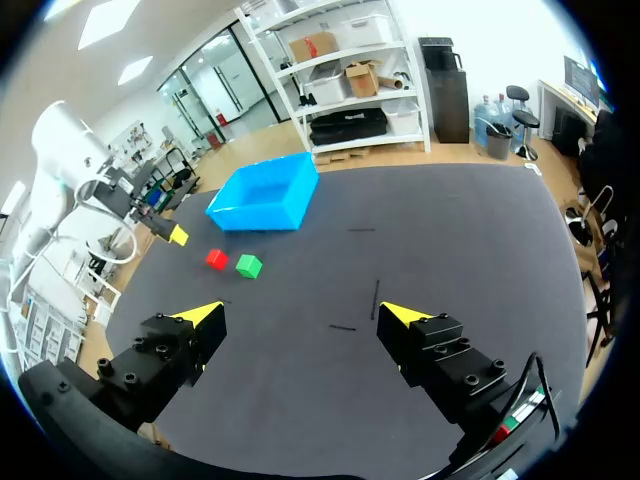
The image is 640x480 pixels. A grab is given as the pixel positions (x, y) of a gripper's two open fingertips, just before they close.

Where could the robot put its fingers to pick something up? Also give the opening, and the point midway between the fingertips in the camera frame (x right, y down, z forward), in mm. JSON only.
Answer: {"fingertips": [[245, 286], [258, 253]], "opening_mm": 69, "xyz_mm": [-103, 65, 370]}

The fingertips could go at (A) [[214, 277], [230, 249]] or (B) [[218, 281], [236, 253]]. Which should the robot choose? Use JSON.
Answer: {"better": "A", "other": "misses"}

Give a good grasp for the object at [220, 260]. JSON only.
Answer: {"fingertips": [[210, 274], [229, 249]]}

